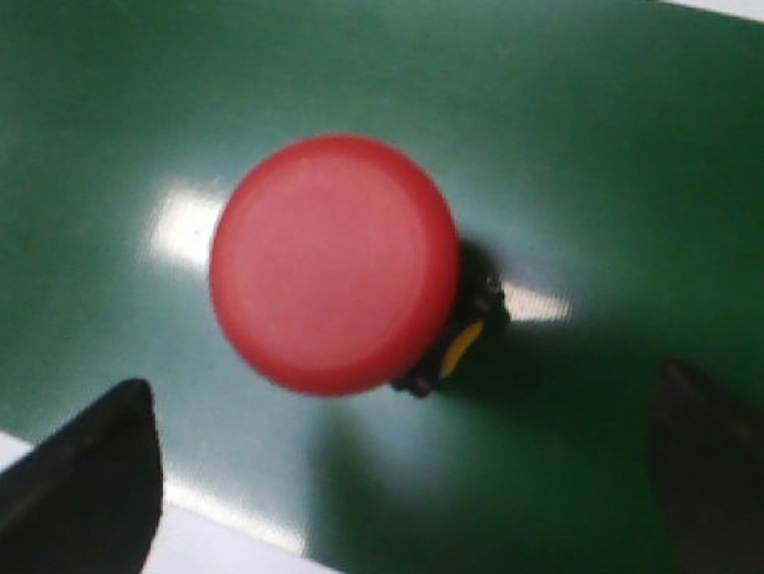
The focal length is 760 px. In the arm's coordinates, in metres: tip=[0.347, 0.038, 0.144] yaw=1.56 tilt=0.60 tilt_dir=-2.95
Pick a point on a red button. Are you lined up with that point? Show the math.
Red button: pixel (334, 259)
Going straight down, the gripper lands at: (450, 420)
Offset right in the picture ≈ -0.008 m
Offset up in the picture ≈ 0.023 m
Picture right, in the arm's axes = (cos(yaw), sin(yaw)) = (cos(1.56), sin(1.56)) = (0.011, 1.000)
Picture up, in the arm's axes = (-sin(yaw), cos(yaw)) = (-1.000, 0.011)
Move = offset right × picture right + offset up × picture up = -0.008 × (0.011, 1.000) + 0.023 × (-1.000, 0.011) = (-0.023, -0.008) m
New position = tip + move = (0.347, 0.038) + (-0.023, -0.008) = (0.324, 0.030) m
Distance to move = √((-0.023)² + (-0.008)²) = 0.024 m
Lined up (within 0.02 m)? 0.024 ≥ 0.02, so no
